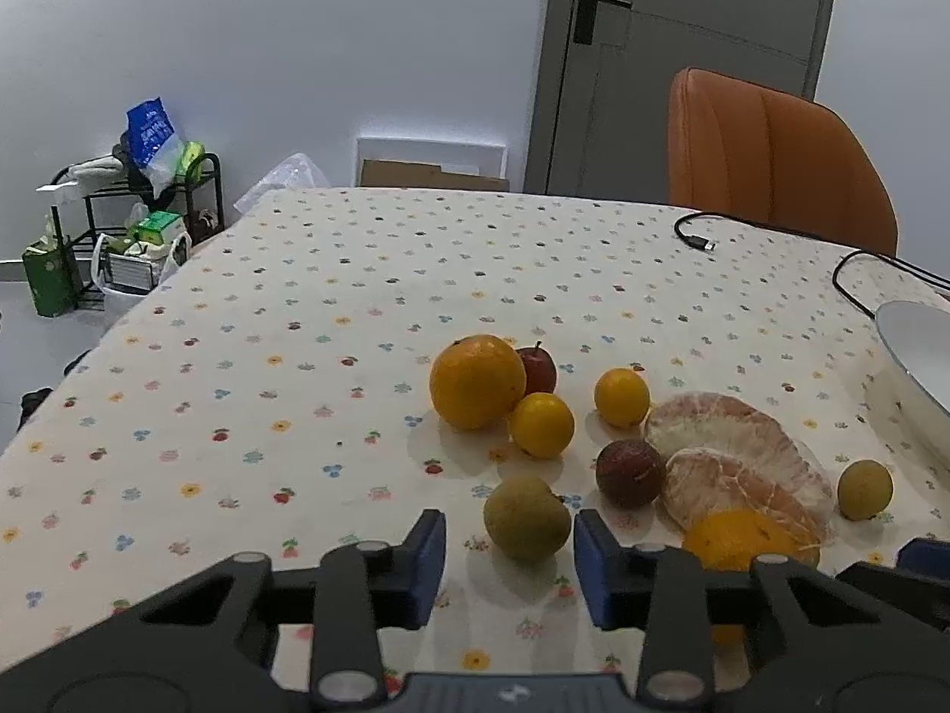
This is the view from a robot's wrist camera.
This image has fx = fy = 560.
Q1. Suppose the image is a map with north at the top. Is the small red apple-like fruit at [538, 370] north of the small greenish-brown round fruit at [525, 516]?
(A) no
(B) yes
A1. (B) yes

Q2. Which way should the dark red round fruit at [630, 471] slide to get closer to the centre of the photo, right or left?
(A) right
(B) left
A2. (B) left

